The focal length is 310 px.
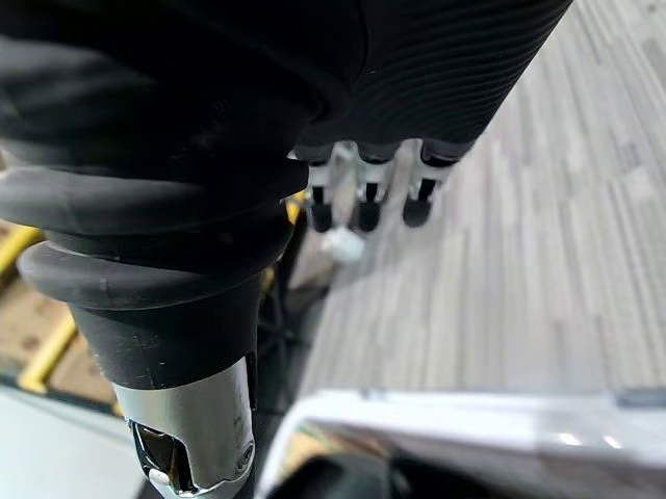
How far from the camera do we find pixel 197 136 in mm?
48

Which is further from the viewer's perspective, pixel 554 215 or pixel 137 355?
pixel 554 215

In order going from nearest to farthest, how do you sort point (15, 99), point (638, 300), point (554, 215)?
point (15, 99)
point (638, 300)
point (554, 215)

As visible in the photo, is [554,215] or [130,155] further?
[554,215]

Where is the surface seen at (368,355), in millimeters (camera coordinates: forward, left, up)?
(1057, -148, -307)

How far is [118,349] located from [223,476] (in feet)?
0.191

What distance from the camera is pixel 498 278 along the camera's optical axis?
2.524 ft

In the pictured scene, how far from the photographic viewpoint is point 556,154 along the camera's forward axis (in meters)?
0.790

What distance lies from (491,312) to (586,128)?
50.2 centimetres

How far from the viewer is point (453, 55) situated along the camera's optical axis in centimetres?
6.1

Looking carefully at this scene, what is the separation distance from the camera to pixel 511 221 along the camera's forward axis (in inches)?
31.91

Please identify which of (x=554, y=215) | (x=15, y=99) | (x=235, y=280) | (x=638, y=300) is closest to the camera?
(x=15, y=99)

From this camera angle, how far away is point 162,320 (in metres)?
0.060

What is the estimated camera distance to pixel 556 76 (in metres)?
0.906

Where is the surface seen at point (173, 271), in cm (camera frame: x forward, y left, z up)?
(5.4, 2.6, -0.1)

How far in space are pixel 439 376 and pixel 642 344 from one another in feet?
1.303

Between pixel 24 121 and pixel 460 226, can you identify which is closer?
pixel 24 121

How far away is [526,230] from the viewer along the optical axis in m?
0.766

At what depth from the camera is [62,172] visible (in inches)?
1.77

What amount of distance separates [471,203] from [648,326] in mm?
566

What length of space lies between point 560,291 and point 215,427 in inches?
29.26

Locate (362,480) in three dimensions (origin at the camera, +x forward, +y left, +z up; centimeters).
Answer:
(15.6, -1.9, -10.8)

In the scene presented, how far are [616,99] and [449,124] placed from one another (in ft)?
3.167
